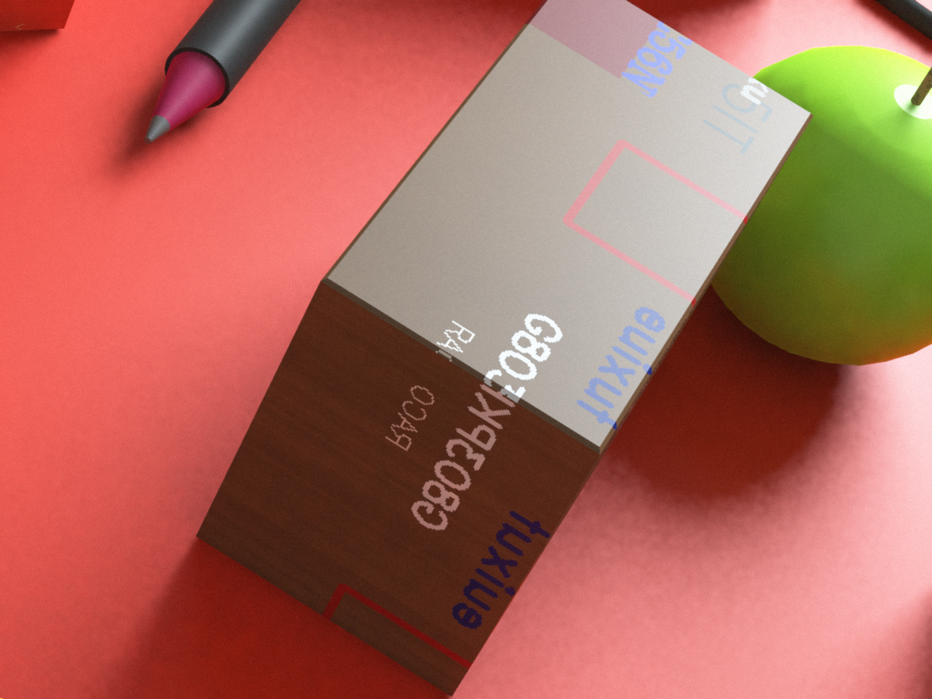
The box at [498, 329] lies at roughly 23.1 inches from the camera.
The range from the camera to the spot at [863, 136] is 27.1 inches.
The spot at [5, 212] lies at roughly 26.4 inches from the camera.
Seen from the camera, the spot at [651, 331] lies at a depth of 23.7 inches.
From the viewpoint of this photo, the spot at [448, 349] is 22.8 inches away.
